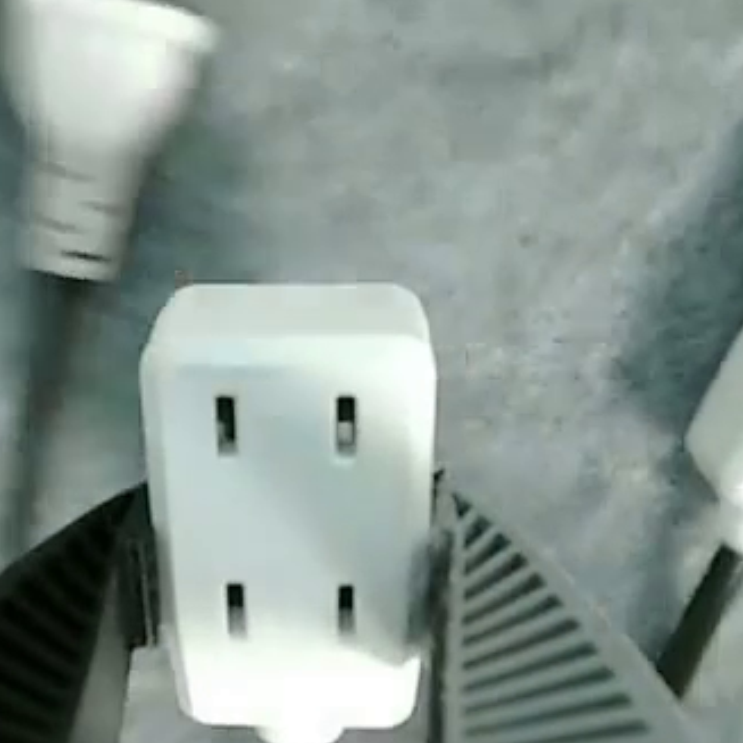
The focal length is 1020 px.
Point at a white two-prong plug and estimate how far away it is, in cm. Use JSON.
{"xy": [98, 62], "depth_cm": 17.1}
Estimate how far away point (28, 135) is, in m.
0.186
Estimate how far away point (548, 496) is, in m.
0.194
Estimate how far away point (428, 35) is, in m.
0.174
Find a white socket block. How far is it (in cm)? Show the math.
Position in the image: (285, 391)
Endpoints: (153, 515), (430, 515)
Span in pixels = 430 - 153 = 277 px
Physical span: about 3.3 cm
Depth = focal length * physical span / span in pixels = 1020 * 3.3 / 277 = 12.2 cm
